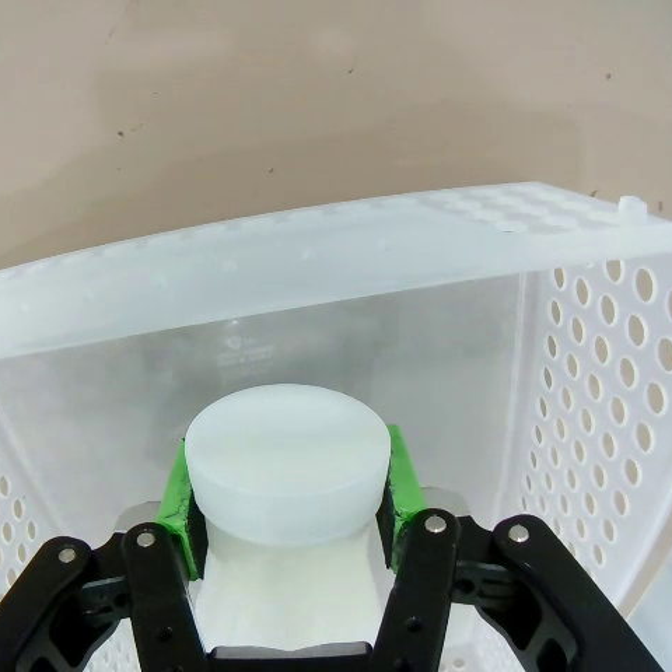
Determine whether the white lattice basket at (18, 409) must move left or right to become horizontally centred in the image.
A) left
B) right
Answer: B
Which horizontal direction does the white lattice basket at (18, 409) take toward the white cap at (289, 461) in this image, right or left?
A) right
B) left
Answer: A
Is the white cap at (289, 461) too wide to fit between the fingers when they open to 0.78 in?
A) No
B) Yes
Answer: B
